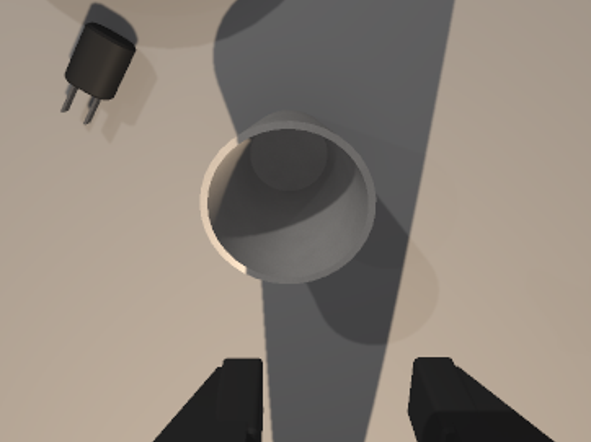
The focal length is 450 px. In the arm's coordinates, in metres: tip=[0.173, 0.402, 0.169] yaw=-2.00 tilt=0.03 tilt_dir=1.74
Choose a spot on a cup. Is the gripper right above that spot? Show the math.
Cup: at (288, 199)
Where the gripper would land: (305, 137)
Offset right in the picture ≈ -0.009 m
Offset up in the picture ≈ -0.033 m
Picture right, in the arm's axes = (cos(yaw), sin(yaw)) = (cos(-2.00), sin(-2.00)) = (-0.416, -0.909)
Picture up, in the arm's axes = (-sin(yaw), cos(yaw)) = (0.909, -0.416)
Move = offset right * picture right + offset up * picture up = -0.009 * (-0.416, -0.909) + (-0.033) * (0.909, -0.416) = (-0.026, 0.022) m
Target = tip + move = (0.173, 0.402) + (-0.026, 0.022) = (0.147, 0.424) m
Distance to move = sqrt((-0.026)^2 + 0.022^2) = 0.034 m
Lined up (within 0.02 m)? 0.034 >= 0.02, so no
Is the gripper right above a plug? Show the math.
Plug: at (97, 66)
Where the gripper would land: (305, 137)
Offset right in the picture ≈ -0.104 m
Offset up in the picture ≈ 0.038 m
Picture right, in the arm's axes = (cos(yaw), sin(yaw)) = (cos(-2.00), sin(-2.00)) = (-0.416, -0.909)
Picture up, in the arm's axes = (-sin(yaw), cos(yaw)) = (0.909, -0.416)
Move = offset right * picture right + offset up * picture up = -0.104 * (-0.416, -0.909) + 0.038 * (0.909, -0.416) = (0.078, 0.079) m
Target = tip + move = (0.173, 0.402) + (0.078, 0.079) = (0.251, 0.481) m
Distance to move = sqrt(0.078^2 + 0.079^2) = 0.111 m
Lined up (within 0.02 m)? 0.111 >= 0.02, so no
